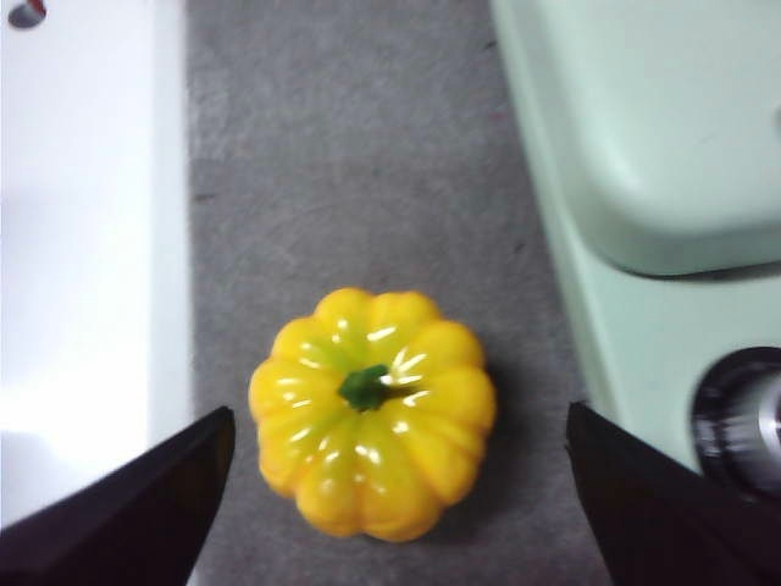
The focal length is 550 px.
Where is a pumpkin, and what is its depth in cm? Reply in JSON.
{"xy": [372, 409], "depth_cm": 16.3}
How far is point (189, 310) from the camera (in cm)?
23.3
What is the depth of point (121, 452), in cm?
21.5
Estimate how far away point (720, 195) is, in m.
0.143
